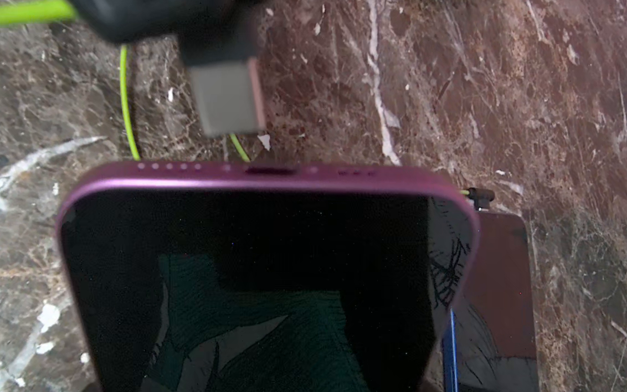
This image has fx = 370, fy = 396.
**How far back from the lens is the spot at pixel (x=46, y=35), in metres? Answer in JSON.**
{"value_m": 0.139}

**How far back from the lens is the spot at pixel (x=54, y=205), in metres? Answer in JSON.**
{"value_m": 0.137}

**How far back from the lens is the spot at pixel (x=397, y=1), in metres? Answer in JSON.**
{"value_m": 0.242}

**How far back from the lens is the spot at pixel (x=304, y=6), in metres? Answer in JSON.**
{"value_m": 0.207}

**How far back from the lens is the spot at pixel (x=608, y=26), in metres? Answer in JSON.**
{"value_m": 0.364}

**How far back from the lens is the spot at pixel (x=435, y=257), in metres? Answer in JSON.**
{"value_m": 0.067}

